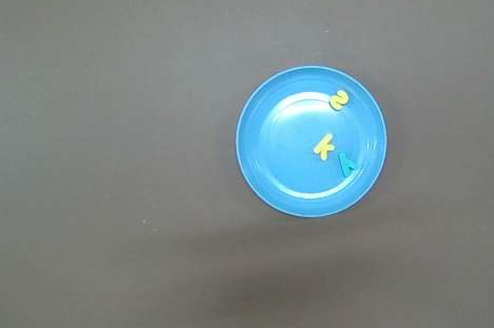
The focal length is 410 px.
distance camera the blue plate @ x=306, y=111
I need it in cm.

Roughly 54.1cm from the viewpoint.

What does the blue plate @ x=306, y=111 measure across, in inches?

7.7in or so.

